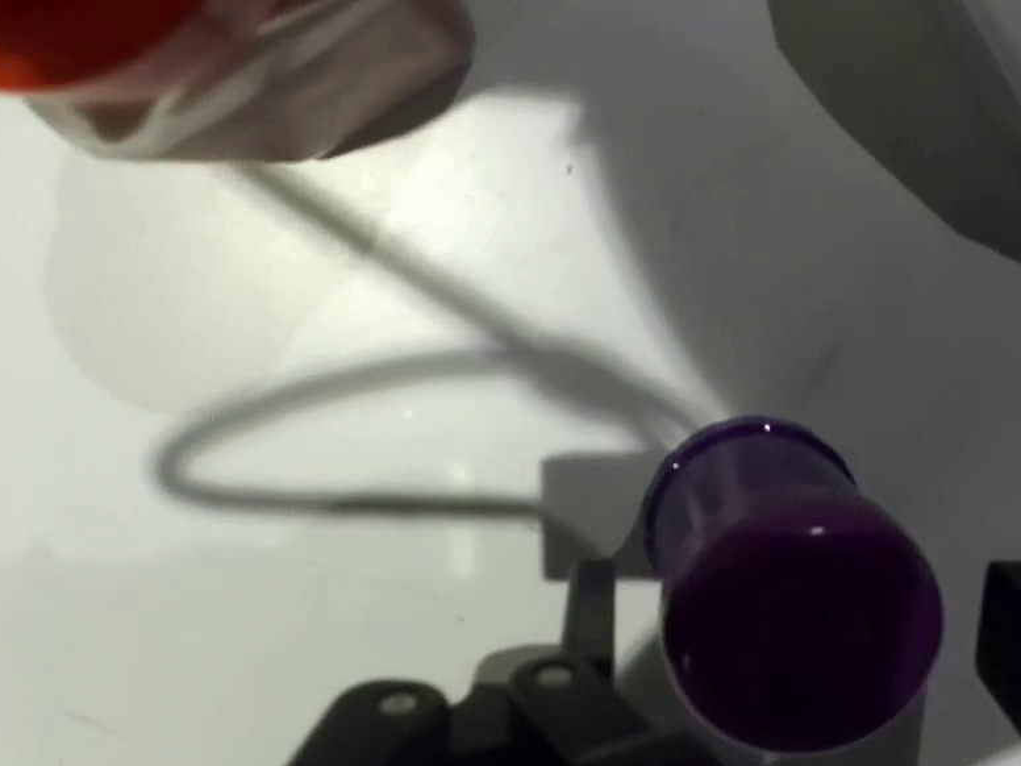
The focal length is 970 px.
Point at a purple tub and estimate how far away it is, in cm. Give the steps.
Pixel: (795, 599)
Endpoints: (665, 656), (892, 520)
Apparent size = √((892 - 665)² + (656 - 520)²) = 265 px
True size ≈ 4.1 cm
Depth = focal length · true size / apparent size = 970 · 4.1 / 265 = 15.0 cm
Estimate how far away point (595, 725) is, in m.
0.110
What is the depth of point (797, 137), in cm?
17.9
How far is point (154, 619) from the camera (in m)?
0.208
